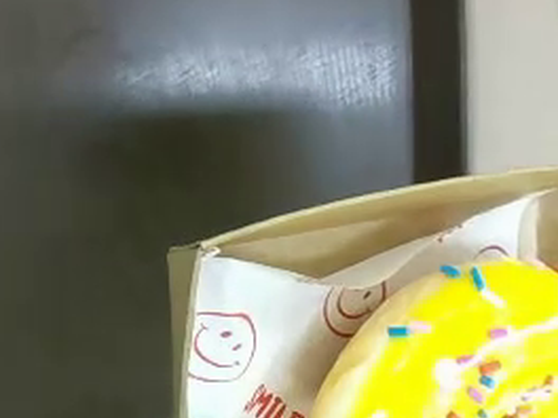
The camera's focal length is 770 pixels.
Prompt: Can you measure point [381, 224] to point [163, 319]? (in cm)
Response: Going straight from point [381, 224] to point [163, 319] covers 19.5 centimeters.

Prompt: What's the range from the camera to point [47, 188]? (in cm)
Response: In this image, the depth of point [47, 188] is roughly 31.3 centimeters.

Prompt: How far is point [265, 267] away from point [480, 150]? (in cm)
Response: The 3D distance between point [265, 267] and point [480, 150] comes to 22.6 centimeters.

